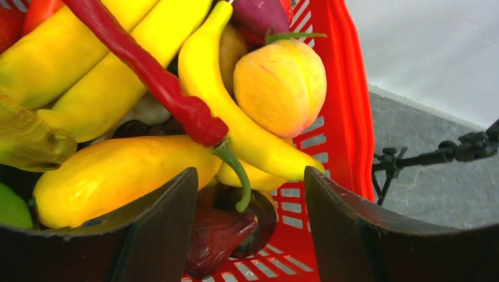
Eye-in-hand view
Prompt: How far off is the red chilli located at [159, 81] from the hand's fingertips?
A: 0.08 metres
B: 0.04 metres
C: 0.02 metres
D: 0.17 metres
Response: A: 0.08 metres

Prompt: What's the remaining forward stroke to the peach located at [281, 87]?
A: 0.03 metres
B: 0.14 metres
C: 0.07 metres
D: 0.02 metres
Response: C: 0.07 metres

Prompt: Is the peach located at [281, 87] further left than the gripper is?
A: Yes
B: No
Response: B: No

